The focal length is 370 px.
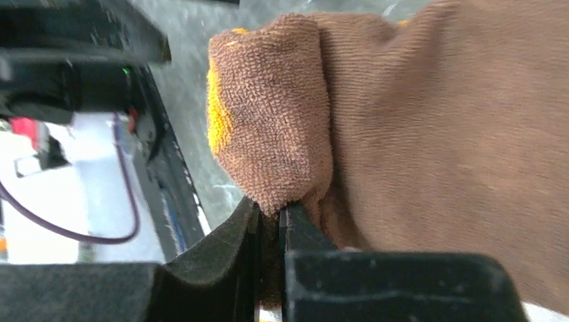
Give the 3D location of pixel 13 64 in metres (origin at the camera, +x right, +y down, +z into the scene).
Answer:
(-0.255, -0.091, 0.344)

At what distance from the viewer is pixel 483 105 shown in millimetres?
123

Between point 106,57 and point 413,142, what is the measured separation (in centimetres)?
13.1

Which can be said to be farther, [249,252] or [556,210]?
[556,210]

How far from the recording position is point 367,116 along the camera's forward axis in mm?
139

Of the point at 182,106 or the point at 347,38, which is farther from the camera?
the point at 182,106

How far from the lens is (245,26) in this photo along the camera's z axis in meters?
0.259

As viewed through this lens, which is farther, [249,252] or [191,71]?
[191,71]

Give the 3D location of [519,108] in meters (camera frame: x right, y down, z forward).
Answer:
(0.075, -0.017, 0.115)

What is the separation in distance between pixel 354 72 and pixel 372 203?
0.054 meters

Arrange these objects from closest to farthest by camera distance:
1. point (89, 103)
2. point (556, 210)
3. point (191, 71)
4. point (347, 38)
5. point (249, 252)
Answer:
point (249, 252)
point (556, 210)
point (347, 38)
point (191, 71)
point (89, 103)

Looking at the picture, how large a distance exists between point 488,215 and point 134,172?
452mm

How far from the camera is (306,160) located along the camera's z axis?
0.119m

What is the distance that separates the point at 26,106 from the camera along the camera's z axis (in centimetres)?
35.6

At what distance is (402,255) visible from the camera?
0.112ft

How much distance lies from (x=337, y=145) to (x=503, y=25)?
70mm

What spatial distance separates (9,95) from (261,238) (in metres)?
0.363

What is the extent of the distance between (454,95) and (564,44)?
35 millimetres

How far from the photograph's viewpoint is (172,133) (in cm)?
37.9

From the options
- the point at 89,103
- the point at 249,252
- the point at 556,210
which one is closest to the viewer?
the point at 249,252

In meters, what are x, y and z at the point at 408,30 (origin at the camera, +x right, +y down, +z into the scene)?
(0.046, -0.048, 0.132)

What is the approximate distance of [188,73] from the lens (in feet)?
1.120

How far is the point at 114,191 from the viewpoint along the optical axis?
0.582m
